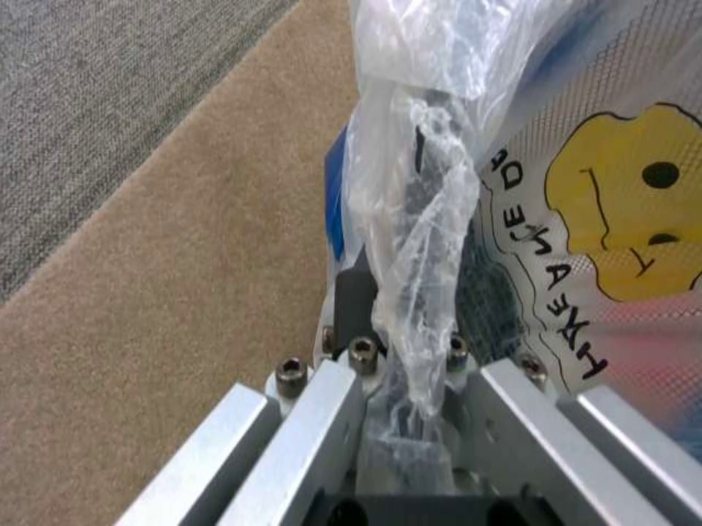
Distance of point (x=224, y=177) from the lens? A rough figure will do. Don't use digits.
thirty-nine centimetres
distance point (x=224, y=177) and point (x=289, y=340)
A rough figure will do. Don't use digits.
sixteen centimetres
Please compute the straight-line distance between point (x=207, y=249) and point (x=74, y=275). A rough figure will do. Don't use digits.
twelve centimetres
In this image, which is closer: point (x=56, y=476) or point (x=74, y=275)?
point (x=56, y=476)
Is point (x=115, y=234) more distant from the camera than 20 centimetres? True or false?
true
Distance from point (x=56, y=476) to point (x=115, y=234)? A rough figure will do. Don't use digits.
sixteen centimetres
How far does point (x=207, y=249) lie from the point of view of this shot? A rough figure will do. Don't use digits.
thirty-six centimetres
